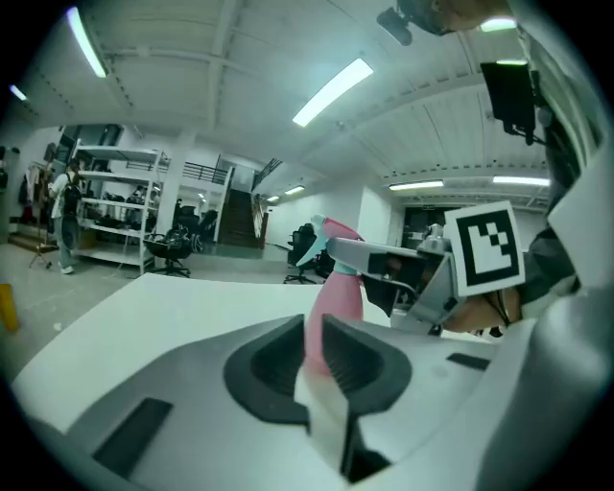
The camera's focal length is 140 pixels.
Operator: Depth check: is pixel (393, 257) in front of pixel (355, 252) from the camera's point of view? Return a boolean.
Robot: True
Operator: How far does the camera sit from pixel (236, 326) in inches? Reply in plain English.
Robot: Around 10.0 inches.
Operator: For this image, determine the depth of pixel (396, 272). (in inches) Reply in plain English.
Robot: 4.9 inches or so.
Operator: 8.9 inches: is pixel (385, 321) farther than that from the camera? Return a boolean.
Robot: True
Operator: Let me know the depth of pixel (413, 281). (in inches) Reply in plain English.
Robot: 4.4 inches.
